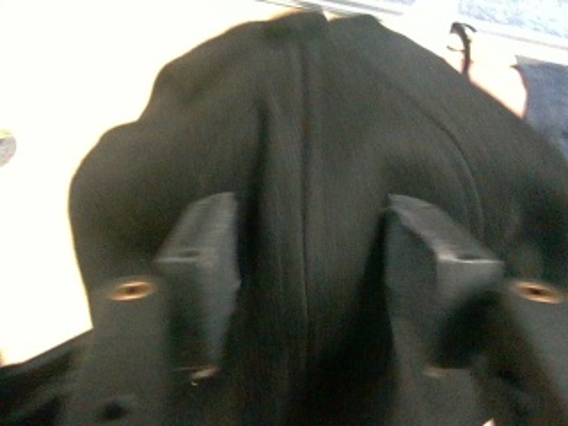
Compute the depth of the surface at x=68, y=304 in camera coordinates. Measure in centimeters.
34.3
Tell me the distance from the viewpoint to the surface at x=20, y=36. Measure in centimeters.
44.2
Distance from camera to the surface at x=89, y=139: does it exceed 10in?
yes
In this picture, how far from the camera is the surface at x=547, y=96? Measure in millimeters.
329
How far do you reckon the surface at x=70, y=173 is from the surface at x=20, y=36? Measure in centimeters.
19.8
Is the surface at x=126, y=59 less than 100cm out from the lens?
yes
